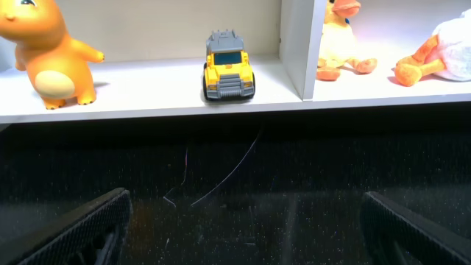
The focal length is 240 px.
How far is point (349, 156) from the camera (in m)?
0.347
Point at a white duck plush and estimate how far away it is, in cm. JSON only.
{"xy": [440, 59], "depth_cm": 30.3}
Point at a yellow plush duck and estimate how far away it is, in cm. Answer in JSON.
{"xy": [337, 51], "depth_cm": 34.3}
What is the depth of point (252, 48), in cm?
44.3
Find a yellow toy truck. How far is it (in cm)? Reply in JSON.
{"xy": [229, 76], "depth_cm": 27.1}
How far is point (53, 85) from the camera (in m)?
0.284
